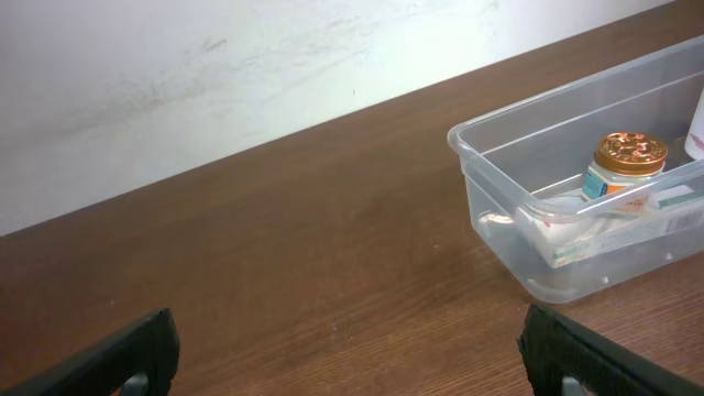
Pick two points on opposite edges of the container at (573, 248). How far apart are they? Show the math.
True span: about 15.9 cm
Edge pixels: (570, 84), (640, 273)
Span in pixels = sqrt((640 - 570)^2 + (273 - 84)^2) = 202 px
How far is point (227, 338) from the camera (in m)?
0.305
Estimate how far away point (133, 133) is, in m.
0.557
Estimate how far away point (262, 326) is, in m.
0.307
